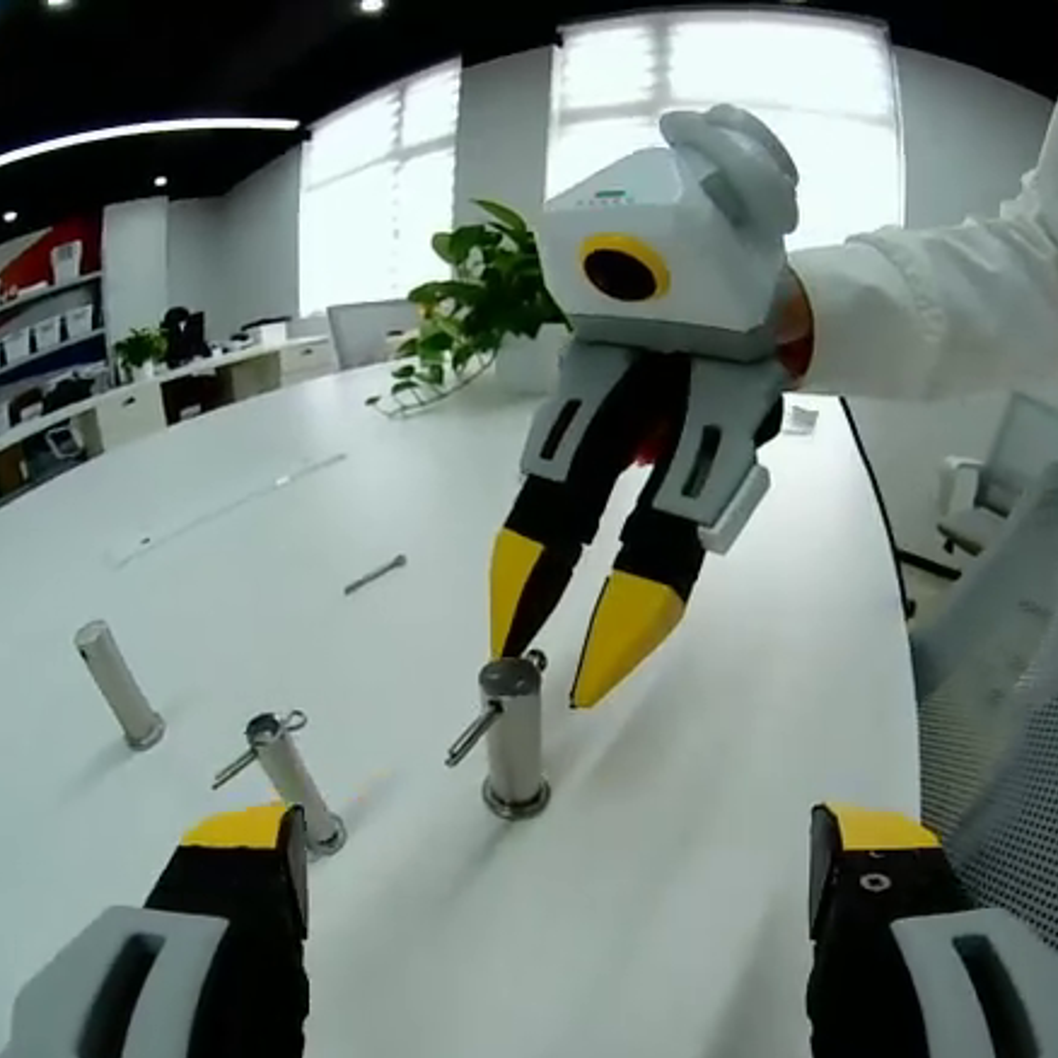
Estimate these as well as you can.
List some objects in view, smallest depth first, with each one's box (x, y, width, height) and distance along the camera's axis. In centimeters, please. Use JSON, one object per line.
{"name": "green potted plant", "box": [367, 200, 201, 213], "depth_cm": 72.1}
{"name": "gray mesh chair", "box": [326, 300, 94, 70], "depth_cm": 146.2}

